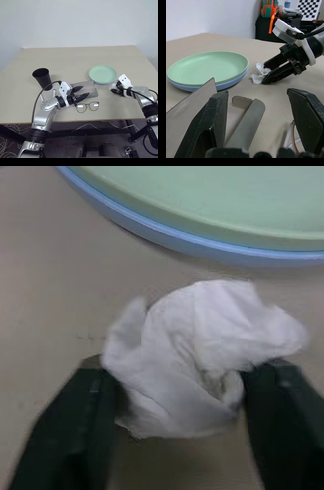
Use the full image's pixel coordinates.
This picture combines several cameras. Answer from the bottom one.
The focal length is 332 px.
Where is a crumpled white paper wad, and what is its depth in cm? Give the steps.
Location: (199, 342)
Opposite edges: (120, 425), (253, 286)
Apparent size = sqrt((253 - 120)^2 + (425 - 286)^2) = 192 px
Actual size: about 5.3 cm
Depth = focal length * actual size / apparent size = 332 * 5.3 / 192 = 9.2 cm
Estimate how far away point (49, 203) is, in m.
0.142
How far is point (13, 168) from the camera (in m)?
0.146
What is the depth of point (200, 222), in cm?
9.7
